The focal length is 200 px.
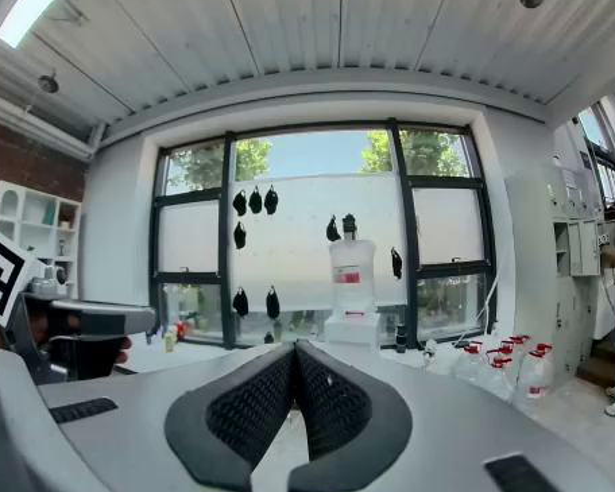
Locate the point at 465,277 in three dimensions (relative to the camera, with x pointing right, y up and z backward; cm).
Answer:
(157.7, -30.6, -174.8)

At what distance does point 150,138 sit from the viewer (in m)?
1.757

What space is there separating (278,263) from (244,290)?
1.371 ft

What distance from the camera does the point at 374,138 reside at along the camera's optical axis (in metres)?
1.907

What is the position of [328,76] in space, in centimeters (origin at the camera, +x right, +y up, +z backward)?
(20.2, 150.7, -150.1)

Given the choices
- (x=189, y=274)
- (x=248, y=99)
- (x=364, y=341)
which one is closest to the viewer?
(x=364, y=341)

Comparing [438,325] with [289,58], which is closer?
[289,58]

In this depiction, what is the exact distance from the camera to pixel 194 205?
193.4cm

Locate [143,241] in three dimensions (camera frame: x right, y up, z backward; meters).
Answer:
(-1.729, 0.043, -1.787)

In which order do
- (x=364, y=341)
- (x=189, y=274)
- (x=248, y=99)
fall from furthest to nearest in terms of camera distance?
(x=189, y=274) > (x=248, y=99) > (x=364, y=341)

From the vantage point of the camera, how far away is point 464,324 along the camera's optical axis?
5.671 ft

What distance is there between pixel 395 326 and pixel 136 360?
2.555 metres

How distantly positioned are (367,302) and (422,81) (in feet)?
6.583

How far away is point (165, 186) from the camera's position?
2.015 meters

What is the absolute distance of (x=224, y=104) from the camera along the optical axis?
1626 millimetres

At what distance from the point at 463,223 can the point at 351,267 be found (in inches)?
57.29

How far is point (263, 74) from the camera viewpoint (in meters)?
1.538

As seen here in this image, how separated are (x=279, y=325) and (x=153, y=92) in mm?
2666

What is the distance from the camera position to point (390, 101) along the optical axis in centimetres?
158.0

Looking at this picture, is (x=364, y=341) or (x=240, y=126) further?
(x=240, y=126)

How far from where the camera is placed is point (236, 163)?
1.977m

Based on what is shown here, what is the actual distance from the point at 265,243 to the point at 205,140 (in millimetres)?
1383

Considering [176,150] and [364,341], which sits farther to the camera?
[176,150]
